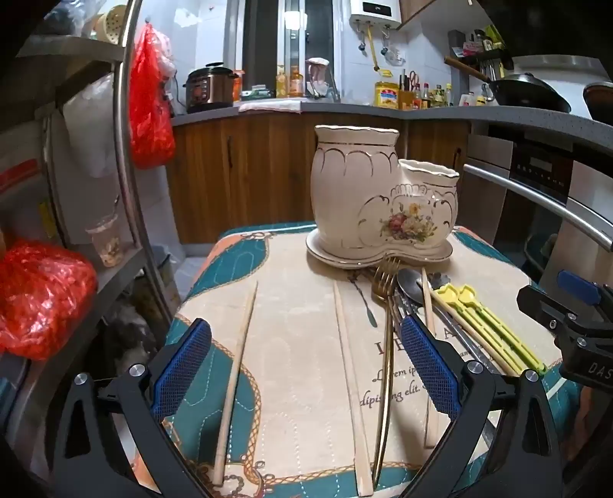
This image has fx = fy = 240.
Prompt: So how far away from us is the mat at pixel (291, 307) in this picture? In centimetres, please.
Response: 20.8 centimeters, roughly.

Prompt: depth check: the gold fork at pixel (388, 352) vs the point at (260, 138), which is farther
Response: That would be the point at (260, 138).

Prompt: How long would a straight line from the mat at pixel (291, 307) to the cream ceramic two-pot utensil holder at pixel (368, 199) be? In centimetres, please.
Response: The distance is about 11.8 centimeters.

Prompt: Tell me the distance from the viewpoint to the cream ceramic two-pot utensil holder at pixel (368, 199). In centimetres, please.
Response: Roughly 20.3 centimeters from the viewpoint.

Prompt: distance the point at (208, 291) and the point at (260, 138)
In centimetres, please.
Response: About 94.0 centimeters apart.

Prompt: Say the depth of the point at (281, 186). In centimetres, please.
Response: Its depth is about 108.5 centimeters.

